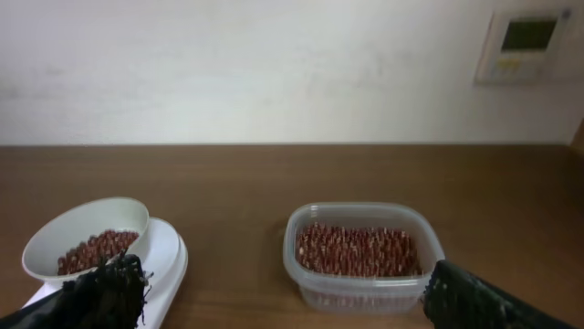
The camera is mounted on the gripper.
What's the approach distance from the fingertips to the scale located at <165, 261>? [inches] 7.6 in from the fingertips.
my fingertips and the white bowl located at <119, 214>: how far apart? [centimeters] Close to 35.6 cm.
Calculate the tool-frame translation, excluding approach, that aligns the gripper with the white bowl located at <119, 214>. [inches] It's 8.6 in left and 5.6 in down in the gripper's frame.
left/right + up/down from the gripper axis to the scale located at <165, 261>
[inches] The alignment correction needed for the scale located at <165, 261> in the gripper frame is 5.8 in left and 6.9 in down.
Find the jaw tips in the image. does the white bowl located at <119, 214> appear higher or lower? In the image, the white bowl located at <119, 214> appears higher than the jaw tips.
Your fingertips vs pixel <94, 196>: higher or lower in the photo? In the photo, the fingertips appear lower than pixel <94, 196>.
